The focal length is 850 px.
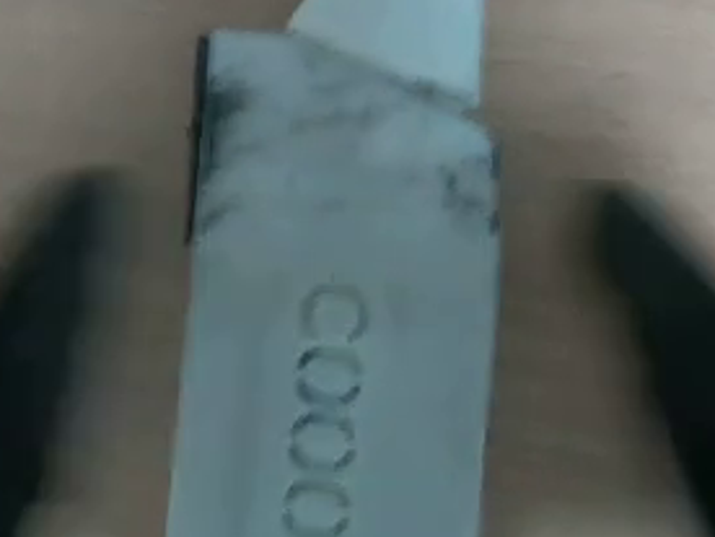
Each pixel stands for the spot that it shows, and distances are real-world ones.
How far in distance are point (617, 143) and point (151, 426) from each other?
96mm

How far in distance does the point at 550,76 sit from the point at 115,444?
0.100 m

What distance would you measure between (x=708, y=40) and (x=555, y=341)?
6.3 centimetres

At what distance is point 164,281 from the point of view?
0.144 meters

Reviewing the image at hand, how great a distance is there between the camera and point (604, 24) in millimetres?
158

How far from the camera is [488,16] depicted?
0.508 ft

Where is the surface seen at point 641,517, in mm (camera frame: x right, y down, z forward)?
(48, 43, 152)

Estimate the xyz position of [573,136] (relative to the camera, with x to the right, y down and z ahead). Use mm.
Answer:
(38, -24, 155)

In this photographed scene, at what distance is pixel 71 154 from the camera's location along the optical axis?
0.144 meters

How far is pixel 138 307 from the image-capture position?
0.470 feet

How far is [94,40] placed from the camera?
147mm

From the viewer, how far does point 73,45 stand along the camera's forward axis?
5.77 inches

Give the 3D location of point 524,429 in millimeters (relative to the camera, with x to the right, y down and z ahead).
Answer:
(28, 27, 150)

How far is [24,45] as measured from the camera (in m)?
0.145

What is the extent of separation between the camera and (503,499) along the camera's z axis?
15.0 centimetres
